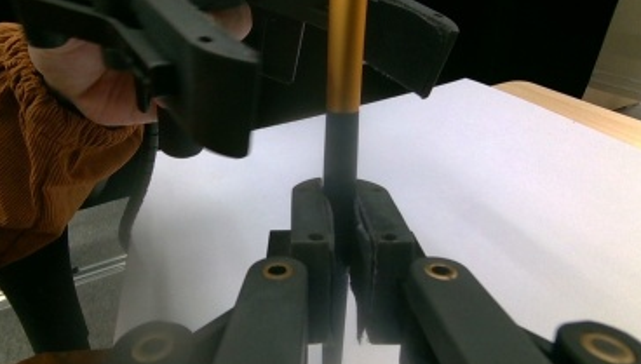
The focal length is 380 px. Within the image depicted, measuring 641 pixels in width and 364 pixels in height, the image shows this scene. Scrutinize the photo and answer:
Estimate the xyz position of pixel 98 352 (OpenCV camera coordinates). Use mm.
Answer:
(-236, 182, 384)

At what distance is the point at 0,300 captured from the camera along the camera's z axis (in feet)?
3.87

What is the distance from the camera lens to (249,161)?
46.0 cm

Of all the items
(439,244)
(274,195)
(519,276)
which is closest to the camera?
(519,276)

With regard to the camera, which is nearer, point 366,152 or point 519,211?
point 519,211

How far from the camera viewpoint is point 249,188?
407 millimetres

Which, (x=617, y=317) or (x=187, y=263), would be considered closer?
(x=617, y=317)

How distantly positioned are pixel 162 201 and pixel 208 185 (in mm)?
52

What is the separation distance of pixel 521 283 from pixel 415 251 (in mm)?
231

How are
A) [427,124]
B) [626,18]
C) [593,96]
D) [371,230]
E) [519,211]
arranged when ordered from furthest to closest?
1. [593,96]
2. [626,18]
3. [427,124]
4. [519,211]
5. [371,230]

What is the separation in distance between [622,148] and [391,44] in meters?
0.38

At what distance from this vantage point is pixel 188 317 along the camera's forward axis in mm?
269

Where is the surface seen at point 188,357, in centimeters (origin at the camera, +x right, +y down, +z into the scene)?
(-1.8, 2.4, 5.0)

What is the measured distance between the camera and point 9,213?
0.25 meters

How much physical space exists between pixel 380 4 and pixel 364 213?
79 mm

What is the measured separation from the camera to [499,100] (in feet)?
1.71

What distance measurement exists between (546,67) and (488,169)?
929 mm

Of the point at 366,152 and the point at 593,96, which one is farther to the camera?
the point at 593,96

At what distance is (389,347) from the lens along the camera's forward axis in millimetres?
235

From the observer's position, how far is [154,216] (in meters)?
0.38

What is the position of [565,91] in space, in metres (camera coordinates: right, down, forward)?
(0.743, -0.275, 1.183)

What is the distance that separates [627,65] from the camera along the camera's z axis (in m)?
1.38

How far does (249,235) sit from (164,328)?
288mm
